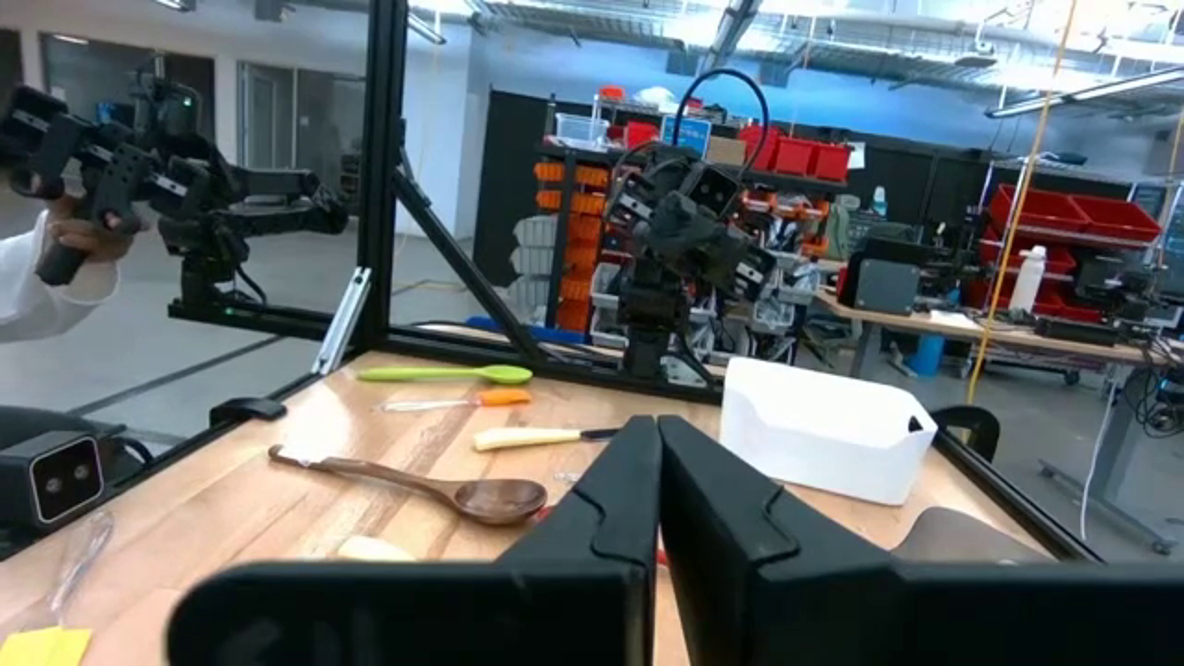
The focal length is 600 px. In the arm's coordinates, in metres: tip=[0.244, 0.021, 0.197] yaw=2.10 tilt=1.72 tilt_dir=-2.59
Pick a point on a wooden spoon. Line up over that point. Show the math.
Wooden spoon: pixel (494, 500)
Spot straight below the gripper: below the image
Offset right in the image ≈ -0.063 m
Offset up in the image ≈ 0.309 m
Image right, in the arm's axes = (cos(yaw), sin(yaw)) = (cos(2.10), sin(2.10)) = (-0.505, 0.863)
Image up, in the arm's axes = (-sin(yaw), cos(yaw)) = (-0.863, -0.505)
Move = offset right × image right + offset up × image up = -0.063 × (-0.505, 0.863) + 0.309 × (-0.863, -0.505) = (-0.235, -0.210) m
Goal = tip + move = (0.244, 0.021) + (-0.235, -0.210) = (0.009, -0.189) m
Length of the move = √((-0.235)² + (-0.210)²) = 0.315 m
Lined up to begin with (within 0.02 m)? 0.315 ≥ 0.02, so no
